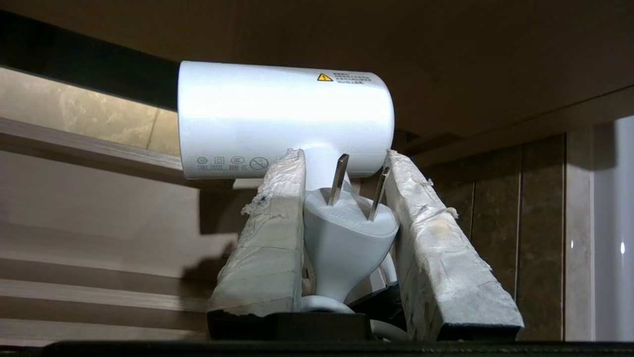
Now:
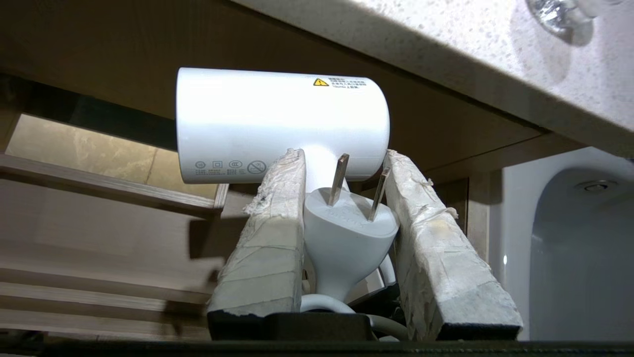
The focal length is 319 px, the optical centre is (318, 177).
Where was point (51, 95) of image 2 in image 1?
[29, 46]
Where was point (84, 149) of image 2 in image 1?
[72, 113]
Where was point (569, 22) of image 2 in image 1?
out of view
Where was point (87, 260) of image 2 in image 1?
[80, 243]
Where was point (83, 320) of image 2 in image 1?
[63, 322]
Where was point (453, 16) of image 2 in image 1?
out of view
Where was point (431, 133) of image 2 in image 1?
[552, 55]
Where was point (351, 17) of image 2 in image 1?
out of view
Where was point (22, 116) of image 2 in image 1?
out of view
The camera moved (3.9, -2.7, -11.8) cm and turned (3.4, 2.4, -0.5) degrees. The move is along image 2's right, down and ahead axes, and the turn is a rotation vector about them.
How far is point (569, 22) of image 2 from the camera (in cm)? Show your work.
In image 1: out of view, so can't triangulate
Depth by eye ≈ 25.8 cm
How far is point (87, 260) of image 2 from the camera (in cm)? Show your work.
In image 1: (80, 243)
Lens distortion: small
With the camera's turn undone = (80, 243) rotated by (-3.4, -2.4, 0.5) degrees = (54, 263)
Disparity in x = 54 − 87 = -33 px
Pixels from centre = 54 − 318 = -264 px
Depth = (focal length × move right − pixels from centre × move ahead) ÷ disparity = (319 × 3.9 − (-264) × (-11.8)) ÷ (-33) = (1244.1 − 3115.2) ÷ (-33) = -1871.1 ÷ (-33) = 56.7 cm
